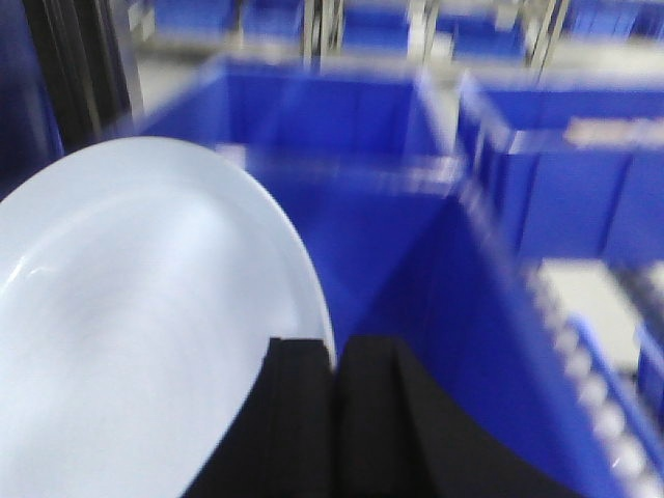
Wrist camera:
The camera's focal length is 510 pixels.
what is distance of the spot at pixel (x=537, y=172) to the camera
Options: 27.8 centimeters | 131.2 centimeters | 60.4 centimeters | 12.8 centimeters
60.4 centimeters
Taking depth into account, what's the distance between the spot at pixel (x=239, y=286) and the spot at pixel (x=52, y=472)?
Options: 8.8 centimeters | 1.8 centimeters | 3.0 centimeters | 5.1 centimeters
8.8 centimeters
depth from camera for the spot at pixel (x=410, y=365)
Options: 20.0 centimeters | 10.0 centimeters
10.0 centimeters
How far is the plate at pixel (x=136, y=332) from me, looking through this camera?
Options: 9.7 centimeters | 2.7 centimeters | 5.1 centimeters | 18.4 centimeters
18.4 centimeters
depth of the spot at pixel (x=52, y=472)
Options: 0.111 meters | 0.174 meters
0.174 meters
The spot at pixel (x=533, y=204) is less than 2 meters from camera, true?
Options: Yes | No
Yes
